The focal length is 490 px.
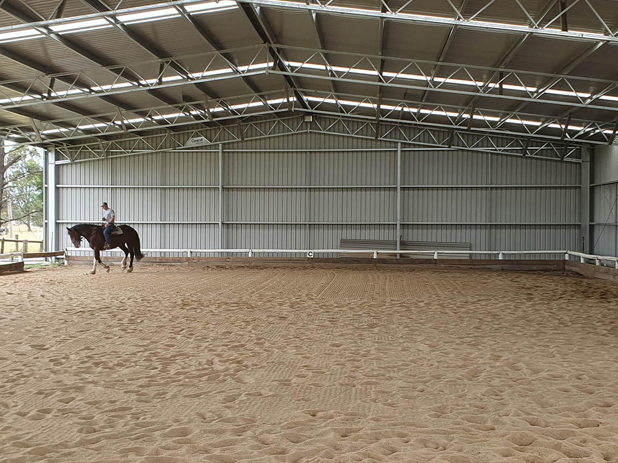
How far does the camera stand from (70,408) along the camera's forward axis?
405cm

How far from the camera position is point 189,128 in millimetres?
22194

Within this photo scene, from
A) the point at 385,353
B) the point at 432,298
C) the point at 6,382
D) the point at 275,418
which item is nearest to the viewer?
the point at 275,418

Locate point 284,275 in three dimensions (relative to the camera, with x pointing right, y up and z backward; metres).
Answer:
(-0.73, -1.34, -14.66)

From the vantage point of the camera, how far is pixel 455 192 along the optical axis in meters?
20.8

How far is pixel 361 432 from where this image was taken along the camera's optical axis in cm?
360

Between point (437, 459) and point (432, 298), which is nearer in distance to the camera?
point (437, 459)

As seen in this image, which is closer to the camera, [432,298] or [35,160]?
[432,298]

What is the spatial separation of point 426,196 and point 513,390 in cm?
1698

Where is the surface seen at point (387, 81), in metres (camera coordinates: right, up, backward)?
(2.45, 4.71, -15.27)

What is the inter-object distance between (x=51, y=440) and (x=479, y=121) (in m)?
19.2

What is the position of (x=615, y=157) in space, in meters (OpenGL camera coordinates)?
(11.19, 2.72, -17.83)

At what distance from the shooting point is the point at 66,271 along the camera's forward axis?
16370 mm

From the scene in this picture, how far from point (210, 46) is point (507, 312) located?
9.80 meters

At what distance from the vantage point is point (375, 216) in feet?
69.6

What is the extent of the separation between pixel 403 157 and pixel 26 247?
17092 mm

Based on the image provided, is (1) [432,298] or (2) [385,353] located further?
(1) [432,298]

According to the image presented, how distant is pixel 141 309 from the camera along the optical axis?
28.5 feet

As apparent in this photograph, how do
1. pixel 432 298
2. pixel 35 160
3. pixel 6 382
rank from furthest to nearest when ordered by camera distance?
pixel 35 160 > pixel 432 298 > pixel 6 382

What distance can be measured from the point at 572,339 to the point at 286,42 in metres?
10.5

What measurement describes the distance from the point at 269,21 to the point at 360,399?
33.6 ft

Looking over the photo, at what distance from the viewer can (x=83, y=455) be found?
125 inches

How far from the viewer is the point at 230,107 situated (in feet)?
64.8
